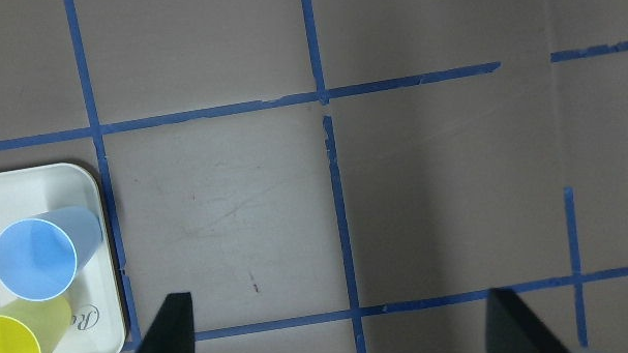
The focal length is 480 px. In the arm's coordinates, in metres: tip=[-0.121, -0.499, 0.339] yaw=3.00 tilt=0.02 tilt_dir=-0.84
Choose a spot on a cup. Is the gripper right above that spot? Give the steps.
Cup: pixel (42, 249)
Going straight down, the gripper lands at: (315, 151)
Offset right in the image ≈ -0.263 m
Offset up in the image ≈ -0.085 m
Image right, in the arm's axes = (cos(yaw), sin(yaw)) = (cos(3.00), sin(3.00)) = (-0.990, 0.141)
Image up, in the arm's axes = (-sin(yaw), cos(yaw)) = (-0.141, -0.990)
Move = offset right × image right + offset up × image up = -0.263 × (-0.990, 0.141) + (-0.085) × (-0.141, -0.990) = (0.272, 0.047) m
New position = tip + move = (-0.121, -0.499) + (0.272, 0.047) = (0.151, -0.452) m
Length of the move = √(0.272² + 0.047²) = 0.276 m
Lined up (within 0.02 m)? 0.276 ≥ 0.02, so no
